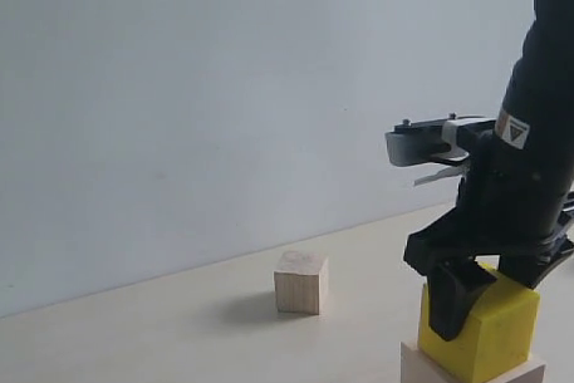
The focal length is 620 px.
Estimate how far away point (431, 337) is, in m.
0.464
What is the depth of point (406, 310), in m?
0.675
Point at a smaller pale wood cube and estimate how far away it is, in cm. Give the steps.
Pixel: (302, 273)
Endpoints: (298, 312), (303, 253)
Span in pixels = sqrt((303 - 298)^2 + (312 - 253)^2) = 59 px
Real span ≈ 6.4 cm
Distance = focal length * real span / span in pixels = 620 * 6.4 / 59 = 67.3 cm
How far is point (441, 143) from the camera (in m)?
0.442
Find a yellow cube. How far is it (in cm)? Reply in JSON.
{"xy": [491, 345], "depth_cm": 43.4}
